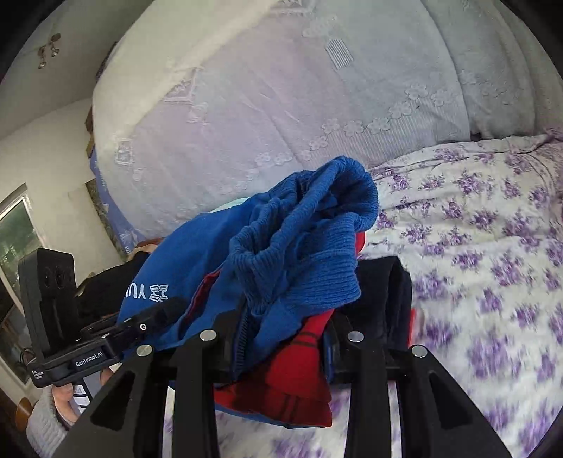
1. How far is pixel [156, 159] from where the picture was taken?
Roughly 71.1cm
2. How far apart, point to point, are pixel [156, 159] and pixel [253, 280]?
Roughly 86.1cm
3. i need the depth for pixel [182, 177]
Roughly 72.7cm
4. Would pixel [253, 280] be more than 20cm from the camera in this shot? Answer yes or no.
No
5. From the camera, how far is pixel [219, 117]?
Roughly 55.5cm
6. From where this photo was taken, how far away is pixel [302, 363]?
Roughly 7.6cm
